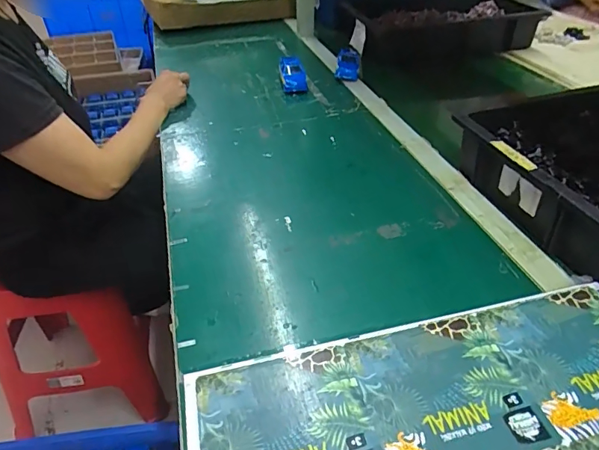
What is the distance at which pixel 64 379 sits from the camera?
106.6 cm

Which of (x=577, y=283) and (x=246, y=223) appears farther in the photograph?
(x=246, y=223)

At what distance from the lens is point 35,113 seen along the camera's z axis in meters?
0.671

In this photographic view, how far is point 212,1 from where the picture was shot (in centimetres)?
137.9

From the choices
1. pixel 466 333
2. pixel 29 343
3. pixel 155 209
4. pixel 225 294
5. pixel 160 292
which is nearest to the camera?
pixel 466 333

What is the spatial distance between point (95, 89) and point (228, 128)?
1173 millimetres

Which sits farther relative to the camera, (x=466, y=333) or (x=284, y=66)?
(x=284, y=66)

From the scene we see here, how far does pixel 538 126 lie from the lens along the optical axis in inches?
26.05

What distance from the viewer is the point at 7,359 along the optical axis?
102.2cm

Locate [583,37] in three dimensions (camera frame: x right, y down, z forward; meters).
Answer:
(0.723, -0.476, 1.155)

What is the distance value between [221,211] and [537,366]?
429 mm

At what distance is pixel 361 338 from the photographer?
0.456 m

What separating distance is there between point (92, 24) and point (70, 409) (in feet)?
5.621

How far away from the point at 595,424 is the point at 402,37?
3.130 feet

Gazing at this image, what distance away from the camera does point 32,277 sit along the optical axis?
2.883ft

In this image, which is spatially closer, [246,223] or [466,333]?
[466,333]

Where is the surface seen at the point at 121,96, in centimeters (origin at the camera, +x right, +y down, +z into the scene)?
(-58.3, -41.9, 148.6)

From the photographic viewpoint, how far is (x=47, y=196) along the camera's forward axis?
2.457ft

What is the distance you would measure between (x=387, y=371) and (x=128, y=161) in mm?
558

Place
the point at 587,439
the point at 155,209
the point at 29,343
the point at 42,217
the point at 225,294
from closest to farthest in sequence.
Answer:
1. the point at 587,439
2. the point at 225,294
3. the point at 42,217
4. the point at 155,209
5. the point at 29,343

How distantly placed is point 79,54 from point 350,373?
2052 millimetres

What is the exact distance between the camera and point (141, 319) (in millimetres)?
1122

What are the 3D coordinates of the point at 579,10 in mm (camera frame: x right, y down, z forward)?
(874, -671, 1419)
